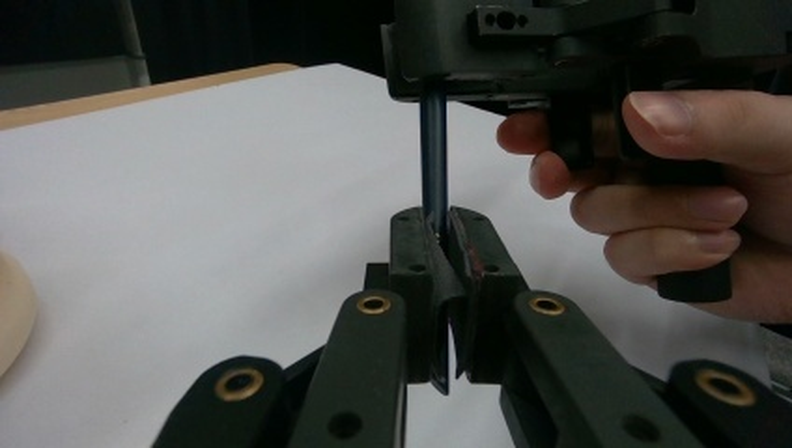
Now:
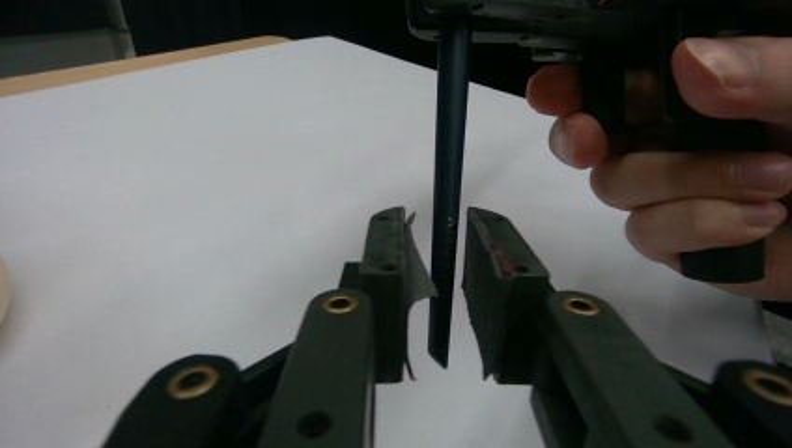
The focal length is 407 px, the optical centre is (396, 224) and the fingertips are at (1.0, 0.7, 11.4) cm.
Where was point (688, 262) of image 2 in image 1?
[663, 284]
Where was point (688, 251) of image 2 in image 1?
[656, 274]
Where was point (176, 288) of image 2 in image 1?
[189, 304]
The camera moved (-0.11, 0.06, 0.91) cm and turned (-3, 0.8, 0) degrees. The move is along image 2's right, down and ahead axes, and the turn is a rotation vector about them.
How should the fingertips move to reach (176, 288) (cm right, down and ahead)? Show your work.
In image 1: (189, 304)
Lens distortion: small
Without the rotation = (189, 304) rotated by (3, -0.8, 0) degrees = (184, 283)
Shift in x = 184 - 176 = 8 px, too small to triangulate
Depth by eye ≈ 18.1 cm
Right of the camera = (x - centre x) * depth / focal length = (176 - 396) * 18.1 / 407 = -9.8 cm
Down from the camera = (y - centre y) * depth / focal length = (288 - 224) * 18.1 / 407 = 2.8 cm
From the fingertips = (right, down, depth) - fingertips = (-9.8, 2.8, 18.1) - (1.0, 0.7, 11.4) = (-10.8, 2.1, 6.7) cm
Between the fingers? no
